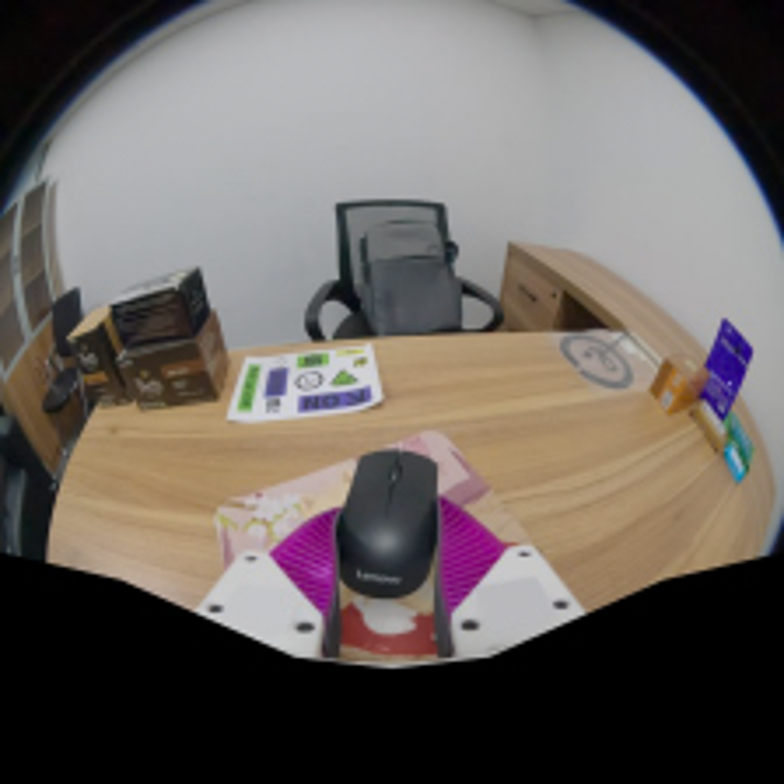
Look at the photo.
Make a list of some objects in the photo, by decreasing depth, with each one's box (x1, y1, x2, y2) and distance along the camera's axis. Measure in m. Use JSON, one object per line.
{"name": "wooden cabinet", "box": [500, 245, 609, 332], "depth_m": 1.028}
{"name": "black office chair", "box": [304, 200, 504, 340], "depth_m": 0.981}
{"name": "gray backpack", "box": [360, 220, 462, 336], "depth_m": 0.962}
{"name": "white sticker sheet", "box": [228, 343, 385, 424], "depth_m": 0.388}
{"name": "brown cardboard box", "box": [119, 312, 228, 410], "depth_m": 0.323}
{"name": "black box", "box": [112, 270, 210, 346], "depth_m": 0.275}
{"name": "pink mouse pad", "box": [214, 430, 528, 662], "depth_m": 0.179}

